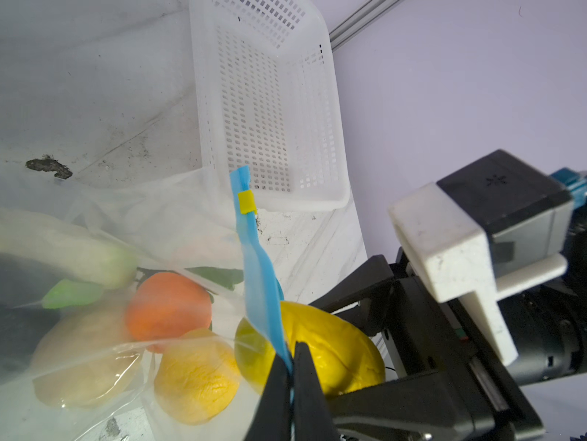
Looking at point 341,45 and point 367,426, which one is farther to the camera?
point 341,45

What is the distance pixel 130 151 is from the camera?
29.1 centimetres

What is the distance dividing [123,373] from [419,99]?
0.698m

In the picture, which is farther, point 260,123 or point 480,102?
point 480,102

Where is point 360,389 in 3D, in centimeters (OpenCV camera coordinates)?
(3.3, 7.7, 12.2)

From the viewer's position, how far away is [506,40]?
1.560 feet

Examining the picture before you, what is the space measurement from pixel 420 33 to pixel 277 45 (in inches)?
13.39

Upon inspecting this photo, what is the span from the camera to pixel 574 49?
42.7 centimetres

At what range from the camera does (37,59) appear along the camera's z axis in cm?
24.1

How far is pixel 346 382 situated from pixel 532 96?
0.626m

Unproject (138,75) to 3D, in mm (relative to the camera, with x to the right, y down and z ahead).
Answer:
(-194, -169, 307)

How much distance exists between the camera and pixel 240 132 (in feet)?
1.338

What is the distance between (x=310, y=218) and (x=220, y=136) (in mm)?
293

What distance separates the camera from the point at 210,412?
16.1 centimetres

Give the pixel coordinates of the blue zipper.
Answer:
[260, 275]

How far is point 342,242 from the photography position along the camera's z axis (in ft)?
1.974

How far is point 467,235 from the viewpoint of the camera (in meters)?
0.076

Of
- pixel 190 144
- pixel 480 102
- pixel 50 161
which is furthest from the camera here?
pixel 480 102
